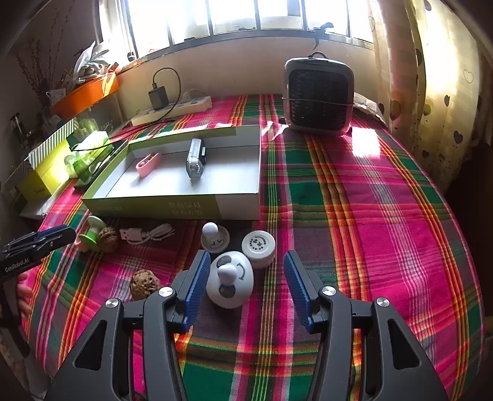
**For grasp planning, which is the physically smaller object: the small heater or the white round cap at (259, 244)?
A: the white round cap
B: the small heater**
A

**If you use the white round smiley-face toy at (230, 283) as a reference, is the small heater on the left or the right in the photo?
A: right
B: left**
A

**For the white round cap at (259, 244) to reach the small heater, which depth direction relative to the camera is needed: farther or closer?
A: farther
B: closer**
A

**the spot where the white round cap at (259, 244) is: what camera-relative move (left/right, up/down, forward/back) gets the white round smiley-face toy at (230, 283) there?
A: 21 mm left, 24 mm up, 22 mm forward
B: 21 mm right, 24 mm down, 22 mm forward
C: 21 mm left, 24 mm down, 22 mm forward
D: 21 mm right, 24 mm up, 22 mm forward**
D

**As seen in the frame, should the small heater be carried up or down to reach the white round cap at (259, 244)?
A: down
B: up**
A

